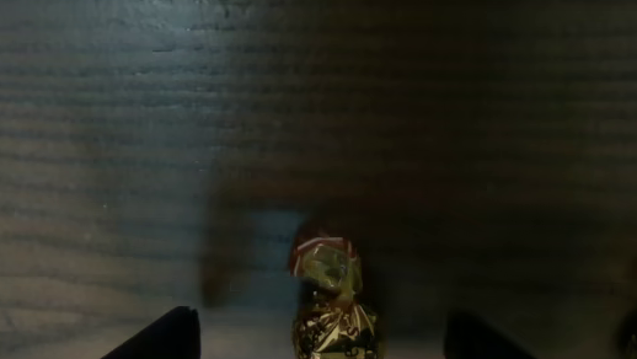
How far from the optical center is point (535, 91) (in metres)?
0.078

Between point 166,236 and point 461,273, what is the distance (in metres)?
0.071

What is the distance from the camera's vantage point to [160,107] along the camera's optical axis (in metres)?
0.082

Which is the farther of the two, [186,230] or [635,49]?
[186,230]

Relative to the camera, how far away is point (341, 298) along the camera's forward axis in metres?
0.092

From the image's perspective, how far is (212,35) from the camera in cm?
7.6

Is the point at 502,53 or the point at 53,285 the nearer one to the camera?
the point at 502,53

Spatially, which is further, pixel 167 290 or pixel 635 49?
pixel 167 290

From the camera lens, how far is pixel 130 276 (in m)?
0.101

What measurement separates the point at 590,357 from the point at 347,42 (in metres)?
0.103

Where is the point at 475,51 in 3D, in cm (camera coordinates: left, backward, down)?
(-2.9, -7.5, -2.4)

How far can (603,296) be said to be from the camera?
96mm

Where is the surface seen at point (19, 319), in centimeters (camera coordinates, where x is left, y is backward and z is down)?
(8.1, -11.0, 3.8)

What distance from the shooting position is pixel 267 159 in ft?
0.283

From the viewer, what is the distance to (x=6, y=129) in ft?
0.283

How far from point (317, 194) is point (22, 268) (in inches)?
3.07

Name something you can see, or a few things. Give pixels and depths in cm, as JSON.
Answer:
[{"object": "gold-wrapped candy", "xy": [332, 319], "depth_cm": 9.2}]

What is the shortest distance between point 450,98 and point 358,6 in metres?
0.025
